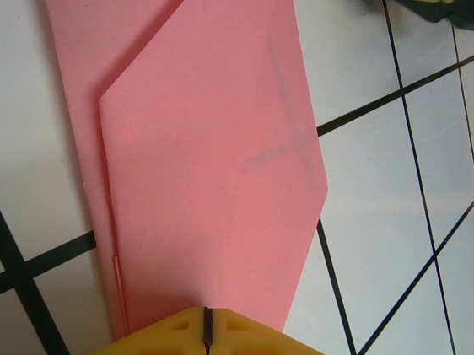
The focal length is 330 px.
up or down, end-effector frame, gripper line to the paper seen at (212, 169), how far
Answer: Up 3.7 cm.
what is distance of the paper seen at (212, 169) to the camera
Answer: 10.1 cm.
